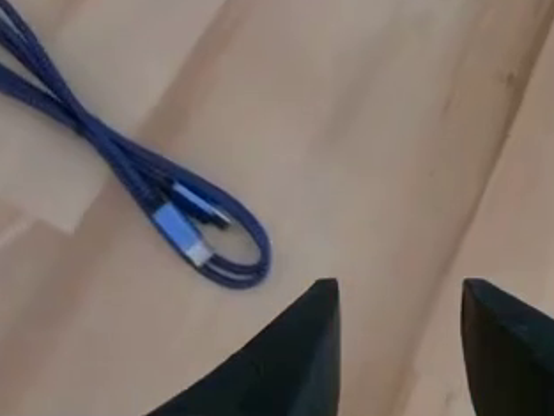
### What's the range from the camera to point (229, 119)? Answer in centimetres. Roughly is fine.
About 23 centimetres from the camera.

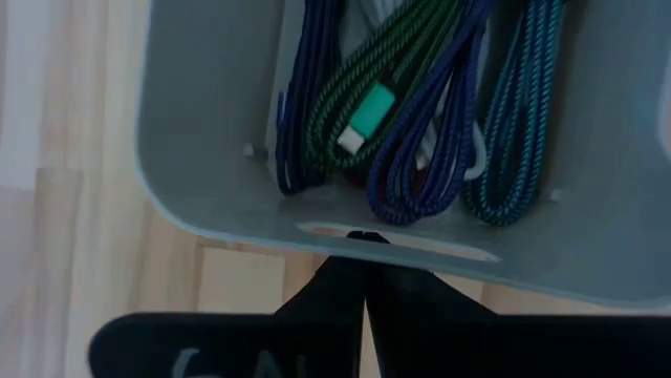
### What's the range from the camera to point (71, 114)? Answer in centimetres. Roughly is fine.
About 17 centimetres from the camera.

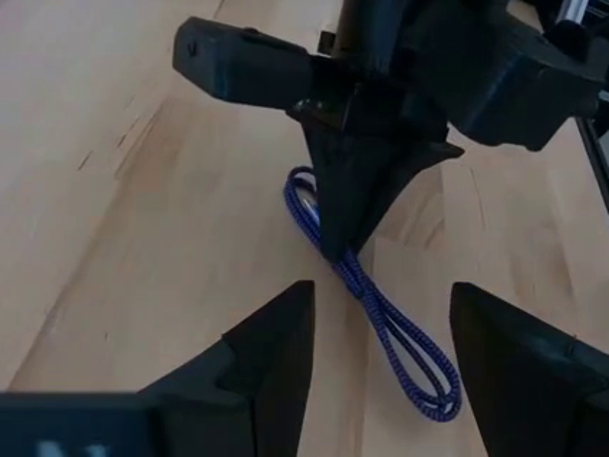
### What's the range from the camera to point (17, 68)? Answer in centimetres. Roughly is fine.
About 28 centimetres from the camera.

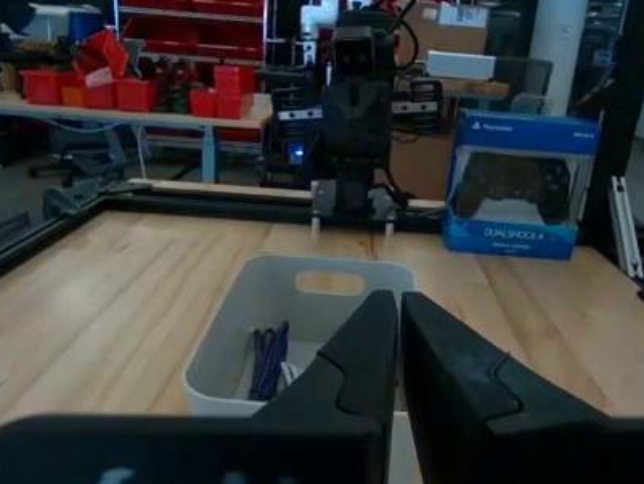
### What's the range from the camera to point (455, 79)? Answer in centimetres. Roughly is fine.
About 239 centimetres from the camera.

